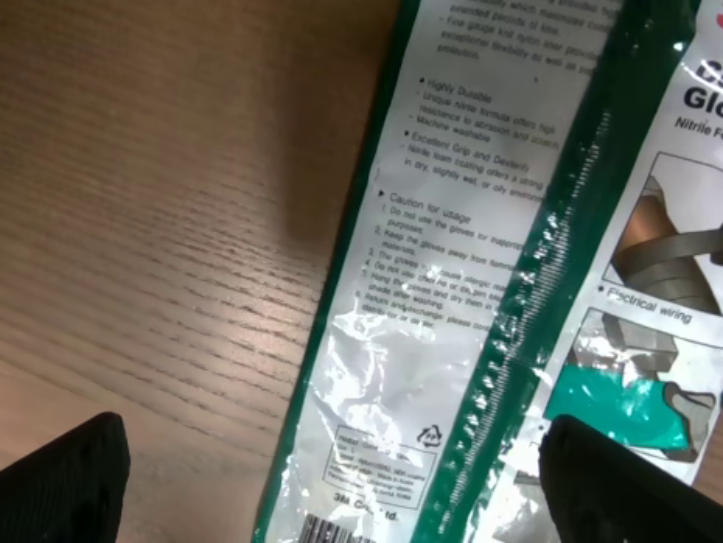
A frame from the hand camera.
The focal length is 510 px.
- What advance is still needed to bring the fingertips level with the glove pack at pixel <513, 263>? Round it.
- 0.06 m
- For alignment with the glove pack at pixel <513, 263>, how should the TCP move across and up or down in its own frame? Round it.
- right 0.05 m and up 0.01 m
